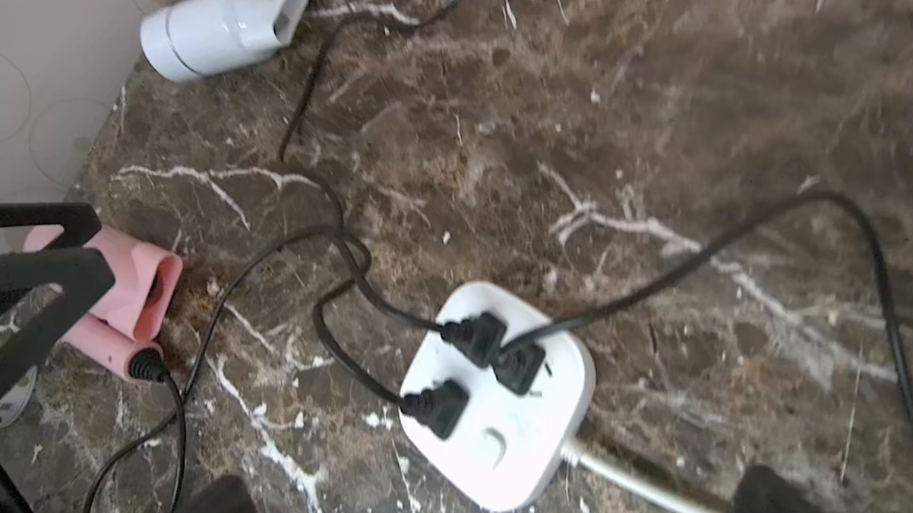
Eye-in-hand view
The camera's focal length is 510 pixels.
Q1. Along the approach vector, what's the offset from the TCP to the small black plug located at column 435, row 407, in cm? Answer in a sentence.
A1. The small black plug located at column 435, row 407 lies ahead of the gripper tips, along the gripper axis, by 13.3 centimeters.

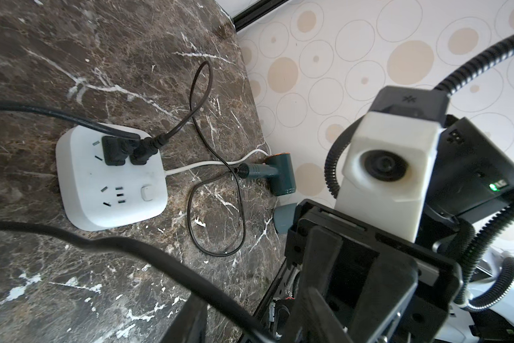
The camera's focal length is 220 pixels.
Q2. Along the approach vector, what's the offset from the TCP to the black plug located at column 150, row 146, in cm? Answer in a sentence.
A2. The black plug located at column 150, row 146 lies ahead of the gripper tips, along the gripper axis, by 15.8 centimeters.

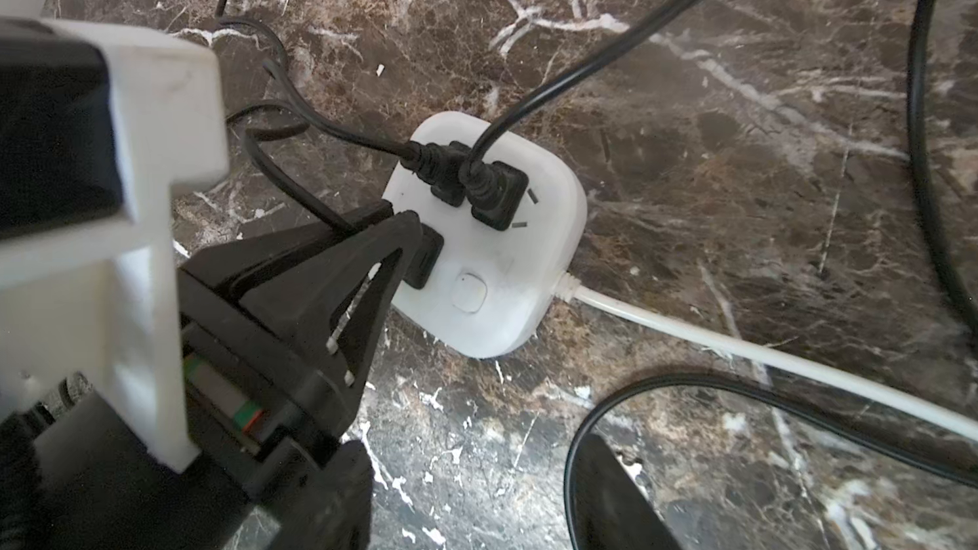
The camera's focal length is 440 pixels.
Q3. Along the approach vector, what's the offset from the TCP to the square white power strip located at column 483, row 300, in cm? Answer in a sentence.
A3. The square white power strip lies ahead of the gripper tips, along the gripper axis, by 10.2 centimeters.

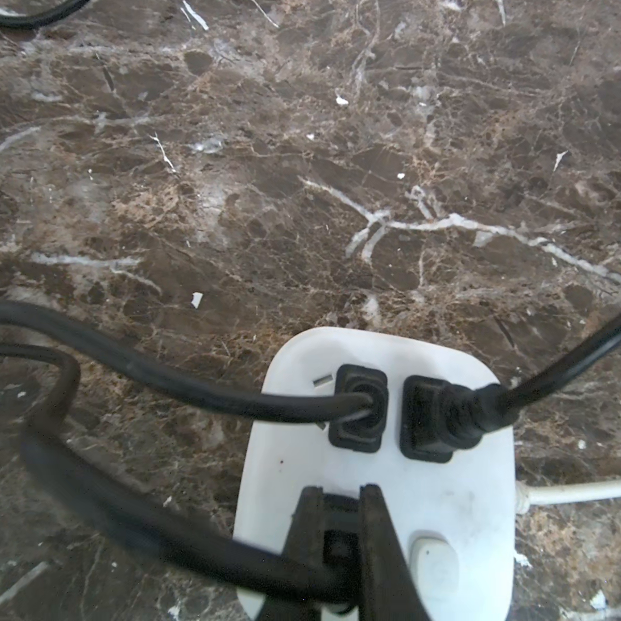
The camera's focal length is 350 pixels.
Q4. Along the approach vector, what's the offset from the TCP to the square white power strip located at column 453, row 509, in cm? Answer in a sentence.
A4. The square white power strip lies ahead of the gripper tips, along the gripper axis, by 1.5 centimeters.

